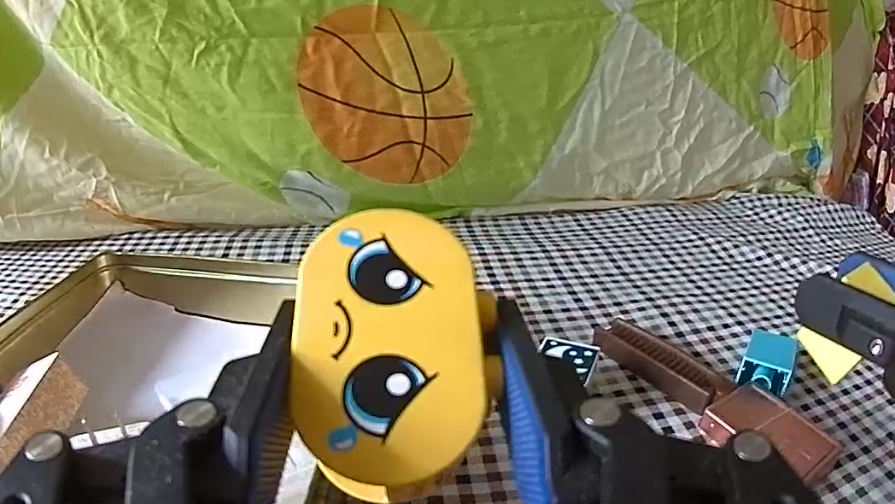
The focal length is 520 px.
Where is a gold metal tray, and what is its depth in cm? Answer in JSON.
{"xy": [258, 290], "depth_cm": 31.5}
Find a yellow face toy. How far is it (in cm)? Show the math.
Pixel: (386, 354)
Opposite edges: (291, 355), (484, 355)
Size in the image = 484 − 291 = 193 px
Real size ≈ 3.7 cm
Depth = focal length × real size ÷ size in the image = 520 × 3.7 ÷ 193 = 10.0 cm
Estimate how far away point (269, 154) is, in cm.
45.0
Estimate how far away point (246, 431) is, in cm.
7.3
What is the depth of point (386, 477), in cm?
8.2
